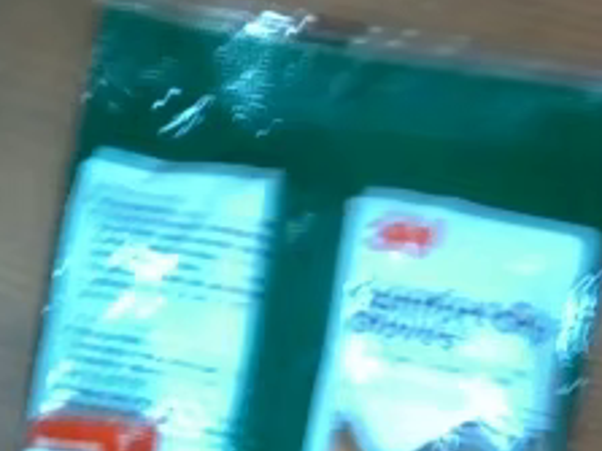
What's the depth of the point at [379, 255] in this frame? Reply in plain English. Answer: The point at [379, 255] is at a depth of 22.6 cm.
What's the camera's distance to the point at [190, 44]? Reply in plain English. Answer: Looking through the camera, the point at [190, 44] is about 24.2 cm away.
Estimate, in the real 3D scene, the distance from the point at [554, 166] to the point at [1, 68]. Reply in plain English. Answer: The direct distance between the point at [554, 166] and the point at [1, 68] works out to 15.1 cm.
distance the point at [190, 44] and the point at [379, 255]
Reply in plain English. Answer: Straight-line distance, the point at [190, 44] to the point at [379, 255]: 7.7 cm.
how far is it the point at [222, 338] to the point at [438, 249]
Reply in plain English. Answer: The distance from the point at [222, 338] to the point at [438, 249] is 5.8 cm.
